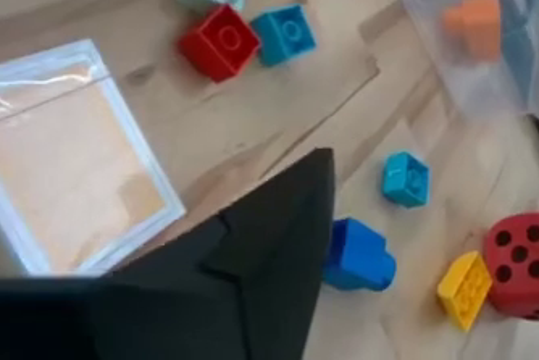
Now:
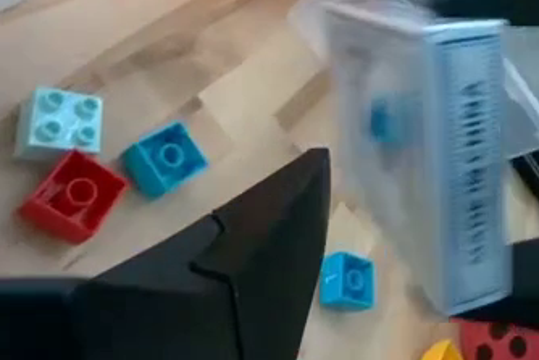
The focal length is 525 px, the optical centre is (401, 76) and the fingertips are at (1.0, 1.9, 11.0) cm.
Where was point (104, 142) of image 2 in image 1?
[244, 4]
